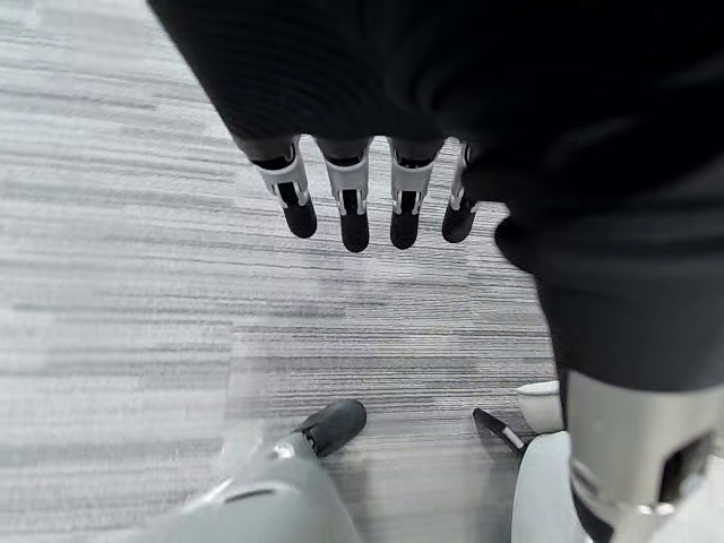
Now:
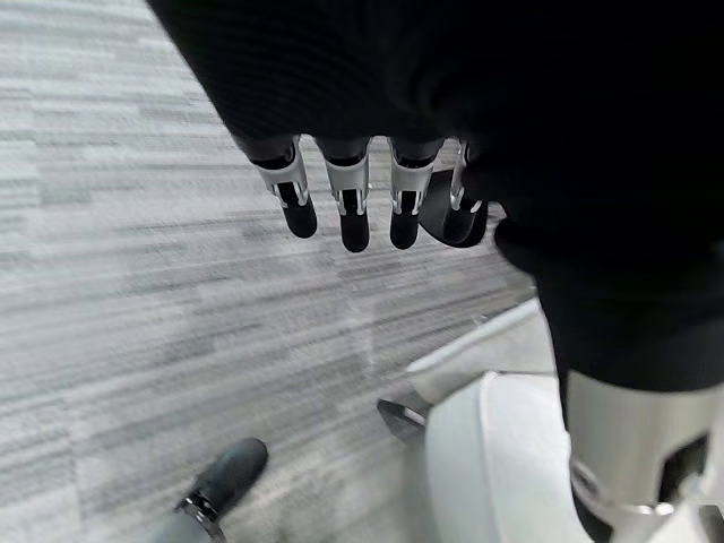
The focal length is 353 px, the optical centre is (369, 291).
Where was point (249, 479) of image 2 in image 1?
[348, 434]
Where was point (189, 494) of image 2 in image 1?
[300, 429]
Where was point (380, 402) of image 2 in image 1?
[478, 411]
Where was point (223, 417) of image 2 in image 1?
[339, 375]
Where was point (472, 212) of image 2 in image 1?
on the gripper
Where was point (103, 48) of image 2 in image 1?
hidden
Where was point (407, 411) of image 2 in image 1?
[507, 430]
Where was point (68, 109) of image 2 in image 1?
hidden
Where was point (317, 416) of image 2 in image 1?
[416, 403]
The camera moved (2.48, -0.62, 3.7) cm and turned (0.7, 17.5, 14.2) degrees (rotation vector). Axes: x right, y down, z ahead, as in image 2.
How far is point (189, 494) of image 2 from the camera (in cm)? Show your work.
Match in image 1: (300, 429)
Lens distortion: small
With the camera's turn undone = (300, 429) rotated by (-0.7, -17.5, -14.2) degrees = (220, 476)
Parallax in x = 220 − 189 = 31 px
Pixels from centre = 220 − 369 = -149 px
Depth = (focal length × move right − pixels from centre × move ahead) / parallax = (353 × 2.48 − (-149) × 3.7) / 31 = (875.44 − (-551.3)) / 31 = 1426.74 / 31 = 46.0 cm
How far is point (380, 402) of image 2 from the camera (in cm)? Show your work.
Match in image 1: (478, 411)
Lens distortion: small
With the camera's turn undone = (478, 411) rotated by (-0.7, -17.5, -14.2) degrees = (393, 393)
Parallax in x = 393 − 380 = 13 px
Pixels from centre = 393 − 369 = 24 px
Depth = (focal length × move right − pixels from centre × move ahead) / parallax = (353 × 2.48 − 24 × 3.7) / 13 = (875.44 − 88.8) / 13 = 786.64 / 13 = 60.5 cm
